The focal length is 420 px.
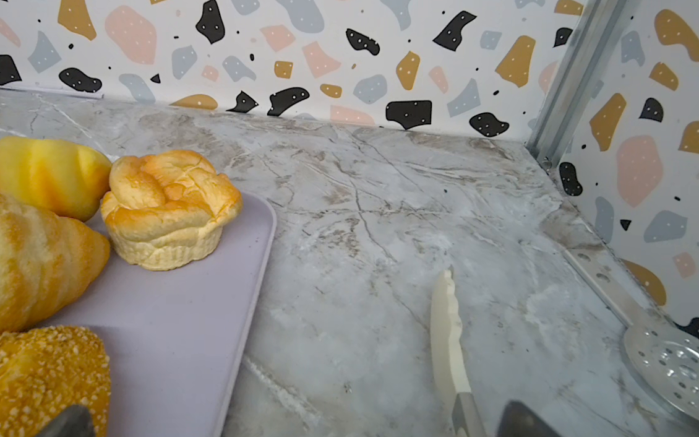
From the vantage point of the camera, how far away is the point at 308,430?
21.0 centimetres

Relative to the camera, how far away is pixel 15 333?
6.79 inches

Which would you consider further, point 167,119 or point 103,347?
point 167,119

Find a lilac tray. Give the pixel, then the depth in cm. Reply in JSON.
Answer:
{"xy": [173, 333], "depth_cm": 22.8}

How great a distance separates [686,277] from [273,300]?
1.131 ft

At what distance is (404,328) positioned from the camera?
0.883 feet

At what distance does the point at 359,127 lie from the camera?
0.470m

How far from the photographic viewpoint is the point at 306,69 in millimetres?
474

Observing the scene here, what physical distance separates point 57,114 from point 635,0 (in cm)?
58.9

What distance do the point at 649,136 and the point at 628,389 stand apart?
0.254m

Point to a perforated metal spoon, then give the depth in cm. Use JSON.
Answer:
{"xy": [680, 378], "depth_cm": 27.7}

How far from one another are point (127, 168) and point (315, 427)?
0.597 feet

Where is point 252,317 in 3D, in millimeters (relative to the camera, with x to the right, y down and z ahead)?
(-56, 52, 235)

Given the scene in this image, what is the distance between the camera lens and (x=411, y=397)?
0.774 ft

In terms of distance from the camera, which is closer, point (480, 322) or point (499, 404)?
point (499, 404)

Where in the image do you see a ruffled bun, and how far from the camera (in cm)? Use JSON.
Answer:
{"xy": [167, 205], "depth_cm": 23.9}

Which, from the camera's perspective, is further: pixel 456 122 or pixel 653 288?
pixel 456 122

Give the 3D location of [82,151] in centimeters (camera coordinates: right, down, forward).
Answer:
(-16.9, -3.9, 24.0)

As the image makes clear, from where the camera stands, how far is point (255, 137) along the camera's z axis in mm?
416

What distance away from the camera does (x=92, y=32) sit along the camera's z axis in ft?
1.392
